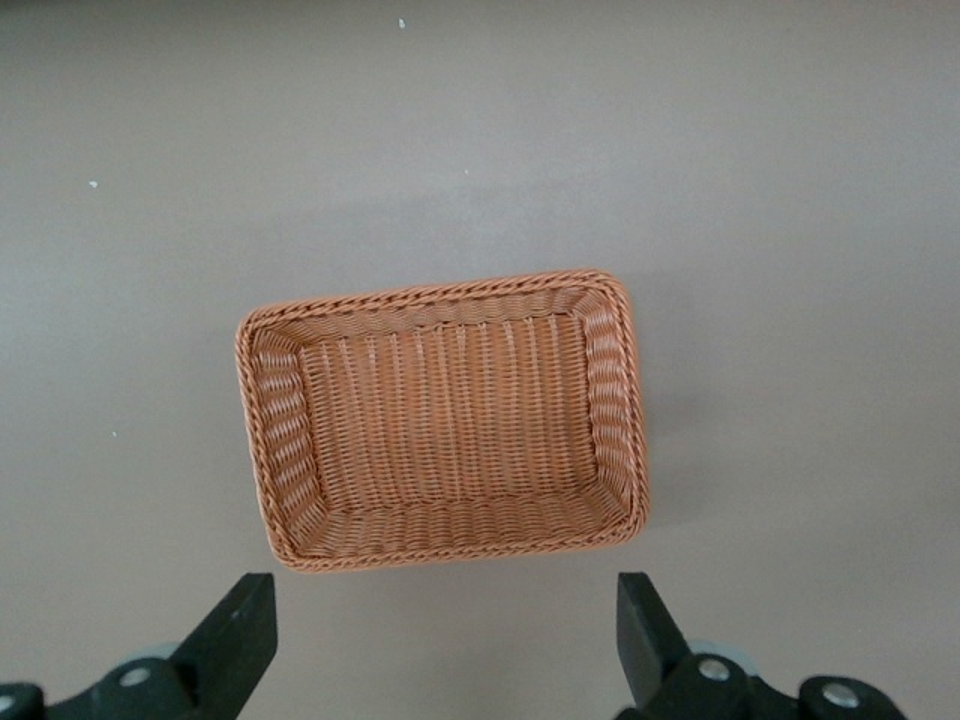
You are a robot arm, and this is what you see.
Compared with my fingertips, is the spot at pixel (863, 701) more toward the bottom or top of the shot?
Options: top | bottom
bottom
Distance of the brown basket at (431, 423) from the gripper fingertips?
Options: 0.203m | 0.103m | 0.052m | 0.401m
0.401m
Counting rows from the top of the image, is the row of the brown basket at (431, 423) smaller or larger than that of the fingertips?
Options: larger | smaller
smaller
